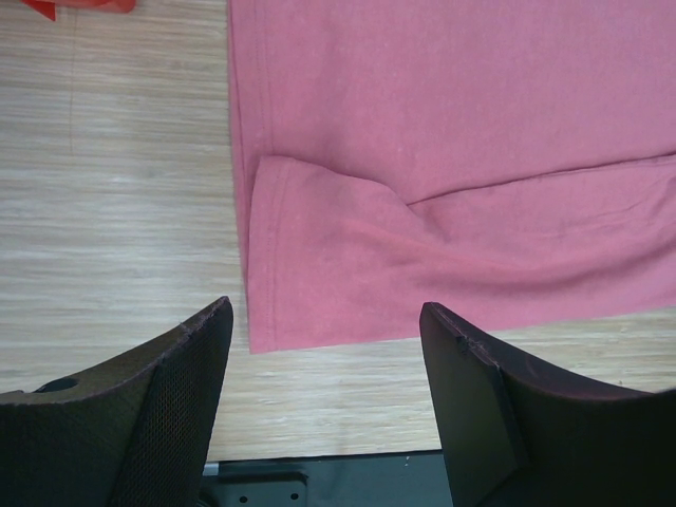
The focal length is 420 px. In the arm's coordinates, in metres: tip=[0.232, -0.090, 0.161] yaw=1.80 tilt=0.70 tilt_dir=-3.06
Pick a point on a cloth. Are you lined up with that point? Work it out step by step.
Cloth: at (466, 155)
Going straight down, the gripper lands at: (303, 243)
Error right in the image: about 0.118 m
Error up in the image: about 0.063 m
Image right, in the arm's axes = (cos(yaw), sin(yaw)) = (cos(1.80), sin(1.80)) = (-0.227, 0.974)
Image up, in the arm's axes = (-sin(yaw), cos(yaw)) = (-0.974, -0.227)
Move = error right * image right + error up * image up = 0.118 * (-0.227, 0.974) + 0.063 * (-0.974, -0.227) = (-0.088, 0.101) m
Target = tip + move = (0.232, -0.090) + (-0.088, 0.101) = (0.144, 0.011) m
Length of the move = sqrt((-0.088)^2 + 0.101^2) = 0.134 m
Lined up (within 0.02 m)? 0.134 >= 0.02, so no
